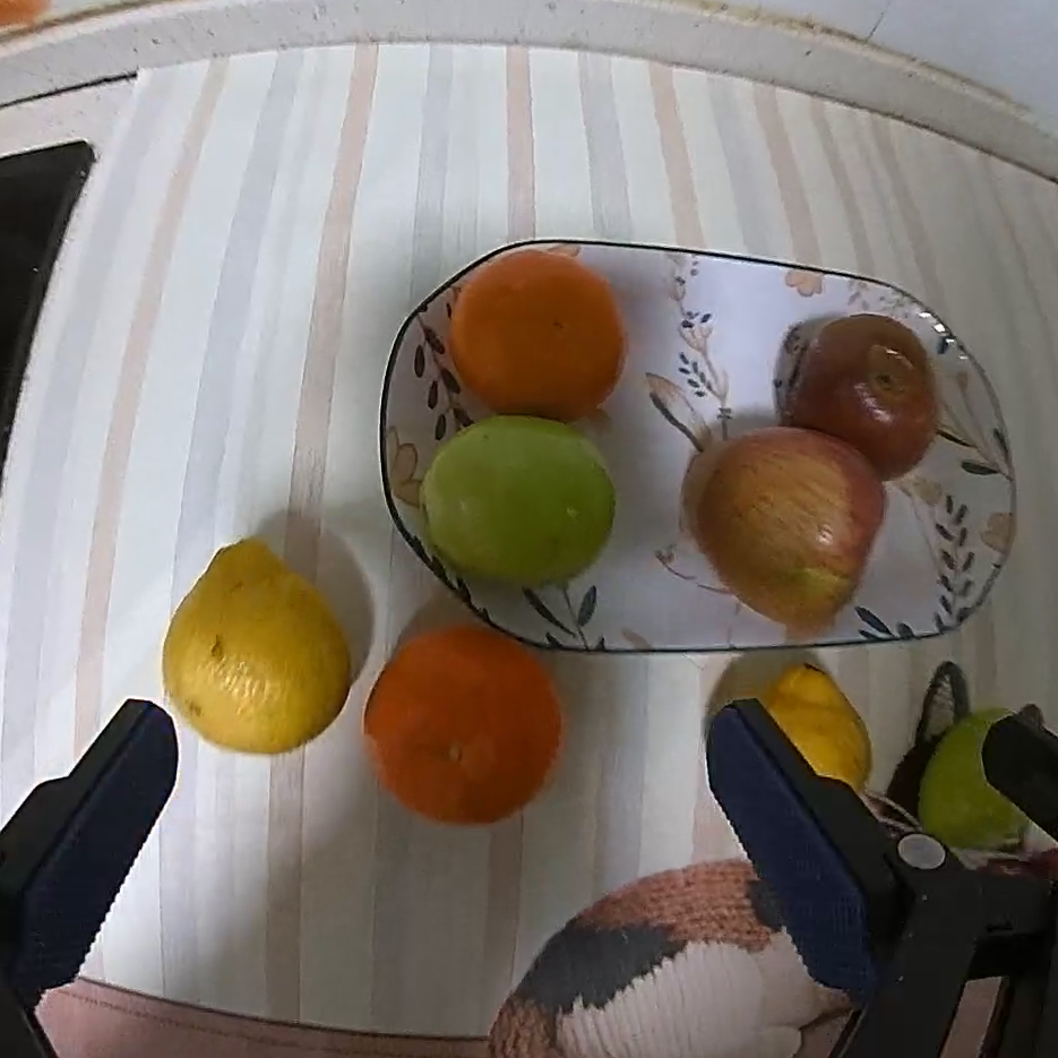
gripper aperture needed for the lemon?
Around 6 cm

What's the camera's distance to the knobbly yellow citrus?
Around 19 cm

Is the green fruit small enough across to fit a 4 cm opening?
No

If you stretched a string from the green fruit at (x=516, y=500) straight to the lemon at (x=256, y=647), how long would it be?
Around 9 cm

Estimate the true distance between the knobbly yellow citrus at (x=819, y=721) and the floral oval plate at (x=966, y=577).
Around 11 cm

